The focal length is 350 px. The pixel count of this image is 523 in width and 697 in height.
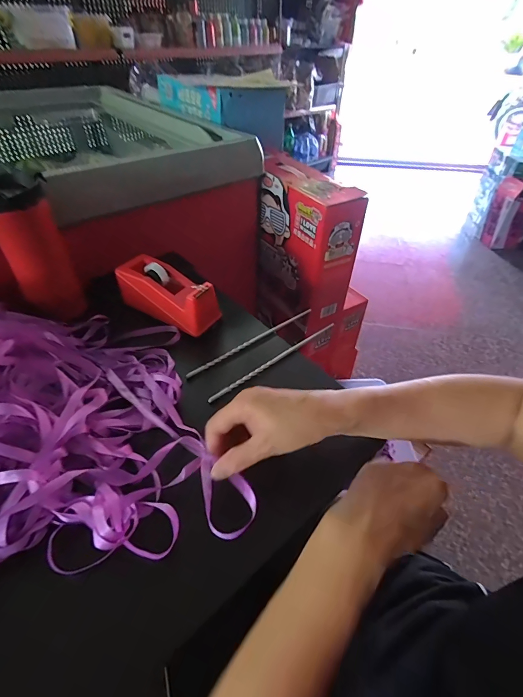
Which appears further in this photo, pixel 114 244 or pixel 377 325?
pixel 377 325

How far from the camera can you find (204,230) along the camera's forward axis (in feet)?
2.764

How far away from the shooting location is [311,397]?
1.016ft

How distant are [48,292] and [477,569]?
125.7 centimetres

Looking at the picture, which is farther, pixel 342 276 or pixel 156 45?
pixel 156 45

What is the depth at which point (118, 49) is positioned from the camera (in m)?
1.986

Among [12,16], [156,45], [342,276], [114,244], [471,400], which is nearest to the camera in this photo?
[471,400]

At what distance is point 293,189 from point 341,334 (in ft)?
1.316

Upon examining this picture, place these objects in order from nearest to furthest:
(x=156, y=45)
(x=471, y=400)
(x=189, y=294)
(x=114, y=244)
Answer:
1. (x=471, y=400)
2. (x=189, y=294)
3. (x=114, y=244)
4. (x=156, y=45)

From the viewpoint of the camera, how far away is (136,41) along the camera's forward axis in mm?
2052

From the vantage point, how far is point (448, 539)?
1053 mm

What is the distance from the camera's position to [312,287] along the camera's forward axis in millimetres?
710

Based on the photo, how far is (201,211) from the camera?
802 millimetres

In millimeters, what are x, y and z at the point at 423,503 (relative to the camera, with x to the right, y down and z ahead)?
(141, 133, 301)

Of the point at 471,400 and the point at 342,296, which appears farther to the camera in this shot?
the point at 342,296

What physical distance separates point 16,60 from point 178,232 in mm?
1792

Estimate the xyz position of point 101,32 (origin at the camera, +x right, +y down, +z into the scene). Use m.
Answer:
(-0.884, -1.757, 1.882)

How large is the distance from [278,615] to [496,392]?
285 millimetres

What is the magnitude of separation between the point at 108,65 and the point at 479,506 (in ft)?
9.360

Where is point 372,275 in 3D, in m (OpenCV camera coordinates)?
(0.684, -0.448, 2.080)

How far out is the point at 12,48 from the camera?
67.40 inches

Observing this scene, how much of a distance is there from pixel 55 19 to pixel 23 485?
2.452 m

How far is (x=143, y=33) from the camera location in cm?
208.7
